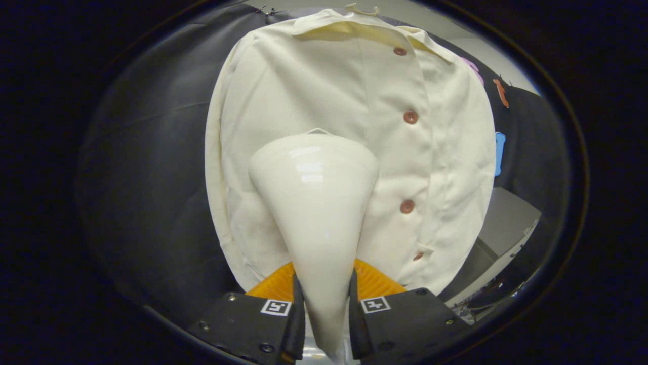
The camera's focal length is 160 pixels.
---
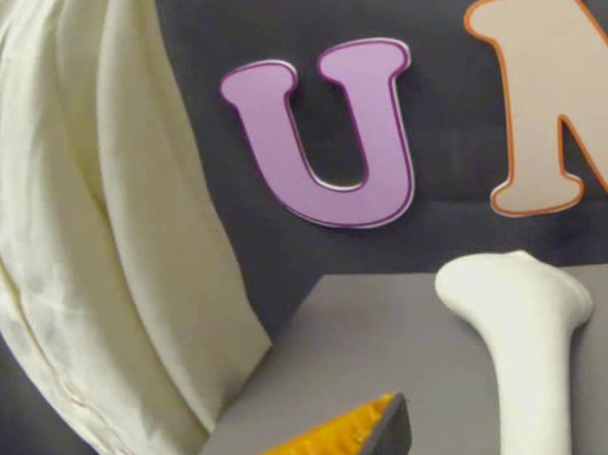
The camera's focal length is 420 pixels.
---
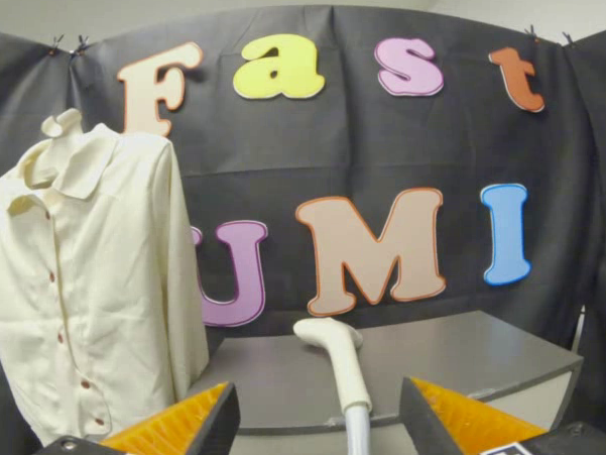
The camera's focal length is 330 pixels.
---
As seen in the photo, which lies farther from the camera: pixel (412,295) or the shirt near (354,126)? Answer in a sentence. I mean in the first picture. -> The shirt near (354,126) sits farther back.
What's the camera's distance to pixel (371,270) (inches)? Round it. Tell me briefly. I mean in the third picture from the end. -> 4 in, roughly.
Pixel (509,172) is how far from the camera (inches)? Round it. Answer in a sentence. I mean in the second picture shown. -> Its depth is about 17 in.
